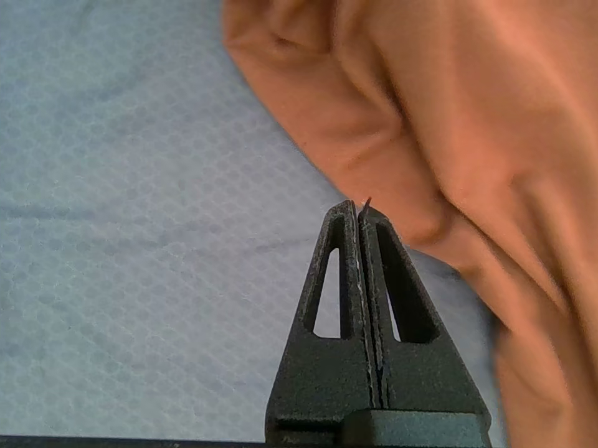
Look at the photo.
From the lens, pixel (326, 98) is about 21.2 centimeters away.
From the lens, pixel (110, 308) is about 21.0 centimeters away.
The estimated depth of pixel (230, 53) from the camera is 21.8 centimeters.
